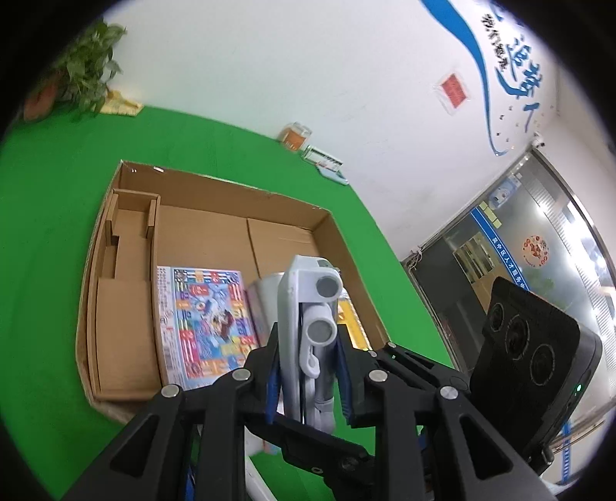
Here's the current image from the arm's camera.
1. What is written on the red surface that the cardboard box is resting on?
The surface under the cardboard box is green, not red, and no writing can be seen on it.
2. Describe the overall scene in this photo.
An open cardboard box holding a few items, including a flat one with a colourful printed cover, sits on a green surface, with a black and grey gripper in front of it. A leafy plant and a small jar are near the far edge of the surface. Behind are a white wall with blue decoration and Chinese characters, and a glass door.
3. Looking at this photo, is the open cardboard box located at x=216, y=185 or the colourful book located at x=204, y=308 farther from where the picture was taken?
open cardboard box
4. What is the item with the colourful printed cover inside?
An open cardboard box
